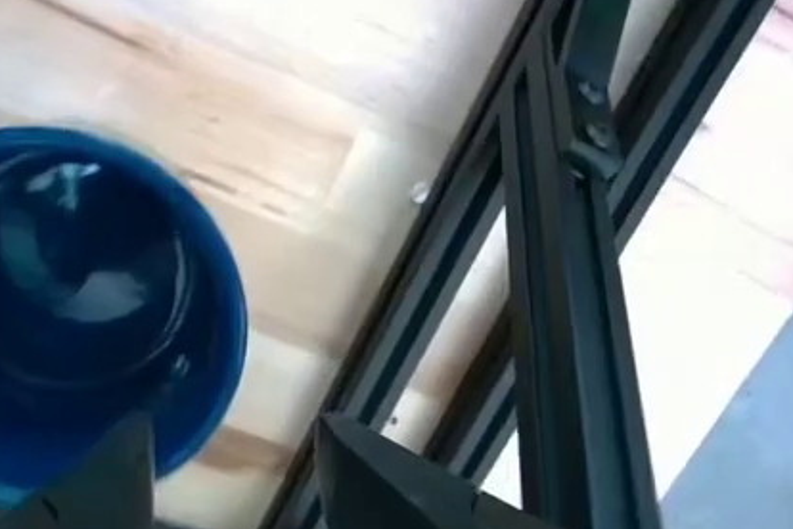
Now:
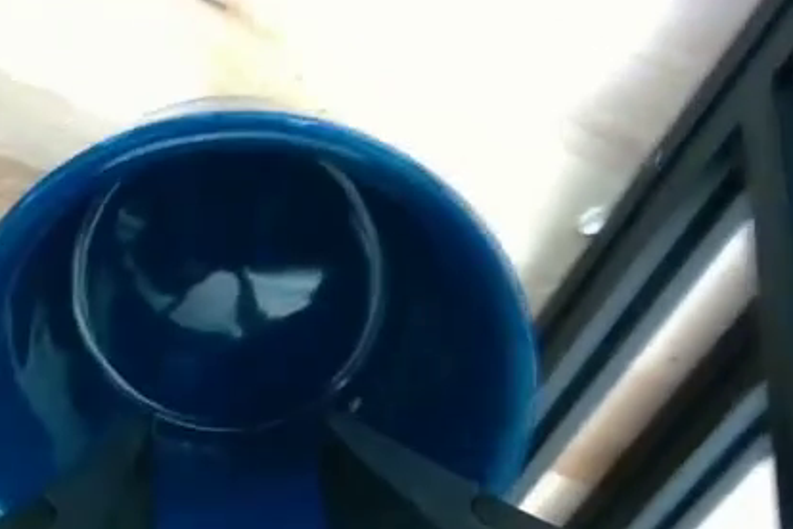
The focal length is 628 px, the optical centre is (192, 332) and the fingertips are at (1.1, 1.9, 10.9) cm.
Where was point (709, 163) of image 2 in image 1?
[481, 155]
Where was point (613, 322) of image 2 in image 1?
[433, 274]
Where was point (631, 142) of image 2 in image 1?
[440, 136]
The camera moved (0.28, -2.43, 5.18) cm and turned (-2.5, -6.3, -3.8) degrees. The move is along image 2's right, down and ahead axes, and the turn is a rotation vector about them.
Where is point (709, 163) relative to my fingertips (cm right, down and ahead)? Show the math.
Match in image 1: (481, 155)
Lens distortion: small
With the camera's turn undone = (481, 155) rotated by (2.5, 6.3, 3.8) degrees = (587, 137)
Disparity in x = 587 − 709 = -122 px
Pixels from centre = 587 − 192 = 395 px
Depth = (focal length × move right − pixels from centre × move ahead) / disparity = (628 × 0.28 − 395 × 5.18) / (-122) = (175.84 − 2046.1) / (-122) = -1870.26 / (-122) = 15.3 cm
Right of the camera ≈ 12.8 cm
Down from the camera ≈ -4.2 cm
Offset = (right, down, depth) − fingertips = (12.8, -4.2, 15.3) − (1.1, 1.9, 10.9) = (11.7, -6.1, 4.4) cm
Would closing now pinch that exact spot? no
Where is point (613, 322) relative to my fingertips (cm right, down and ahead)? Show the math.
Match in image 1: (433, 274)
Lens distortion: small
With the camera's turn undone = (433, 274) rotated by (2.5, 6.3, 3.8) degrees = (522, 262)
Disparity in x = 522 − 613 = -91 px
Pixels from centre = 522 − 192 = 330 px
Depth = (focal length × move right − pixels from centre × move ahead) / disparity = (628 × 0.28 − 330 × 5.18) / (-91) = (175.84 − 1709.4) / (-91) = -1533.56 / (-91) = 16.9 cm
Right of the camera = (x − centre x) × depth / focal length = (613 − 192) × 16.9 / 628 = 11.3 cm
Down from the camera = (y − centre y) × depth / focal length = (322 − 332) × 16.9 / 628 = -0.3 cm
Offset = (right, down, depth) − fingertips = (11.3, -0.3, 16.9) − (1.1, 1.9, 10.9) = (10.2, -2.2, 6.0) cm
Would closing now pinch that exact spot? no
